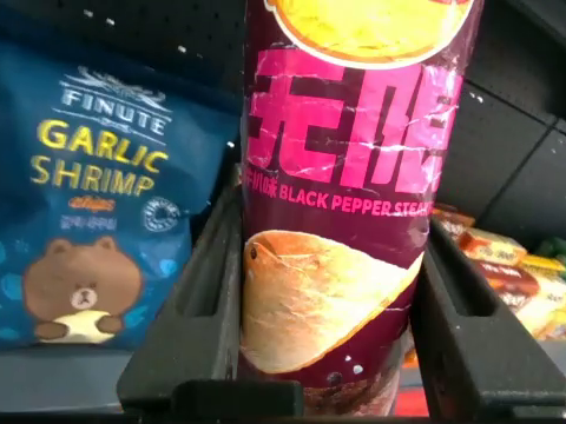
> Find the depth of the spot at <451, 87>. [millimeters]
About 79 millimeters
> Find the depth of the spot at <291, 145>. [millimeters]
About 81 millimeters
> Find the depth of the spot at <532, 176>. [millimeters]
About 686 millimeters
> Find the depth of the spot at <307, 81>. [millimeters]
About 77 millimeters
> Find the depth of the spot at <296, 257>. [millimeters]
About 87 millimeters
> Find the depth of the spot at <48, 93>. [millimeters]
About 258 millimeters
